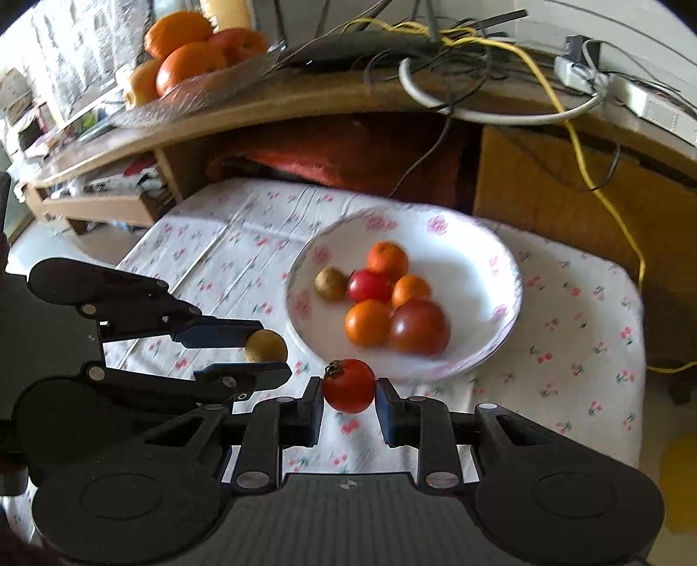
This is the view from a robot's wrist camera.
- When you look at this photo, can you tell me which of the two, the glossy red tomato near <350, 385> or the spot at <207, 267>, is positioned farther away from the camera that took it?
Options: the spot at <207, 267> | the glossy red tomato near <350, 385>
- the spot at <207, 267>
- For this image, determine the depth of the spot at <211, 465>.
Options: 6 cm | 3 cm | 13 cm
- 6 cm
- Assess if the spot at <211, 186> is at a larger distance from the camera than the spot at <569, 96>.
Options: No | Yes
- Yes
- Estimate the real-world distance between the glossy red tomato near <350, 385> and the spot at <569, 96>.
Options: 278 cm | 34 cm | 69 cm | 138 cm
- 34 cm
